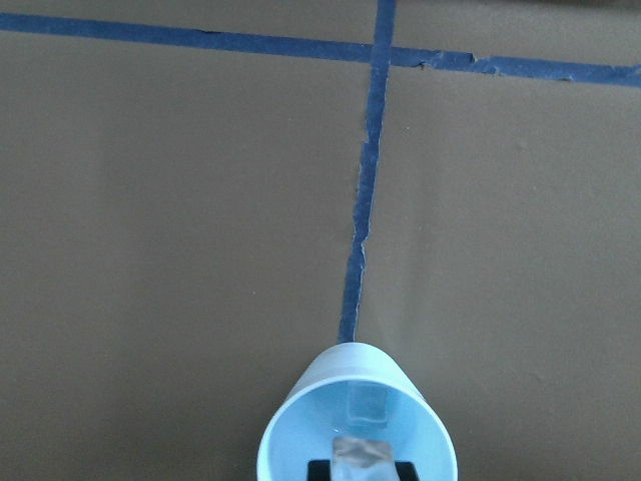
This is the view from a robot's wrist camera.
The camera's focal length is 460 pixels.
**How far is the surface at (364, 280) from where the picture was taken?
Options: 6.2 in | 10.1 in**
10.1 in

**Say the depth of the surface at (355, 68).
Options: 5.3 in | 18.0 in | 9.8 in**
9.8 in

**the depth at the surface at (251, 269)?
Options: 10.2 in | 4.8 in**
10.2 in

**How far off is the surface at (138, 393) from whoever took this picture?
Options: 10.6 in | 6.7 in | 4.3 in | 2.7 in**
10.6 in

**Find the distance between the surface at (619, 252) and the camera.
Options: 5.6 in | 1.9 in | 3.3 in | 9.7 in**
9.7 in

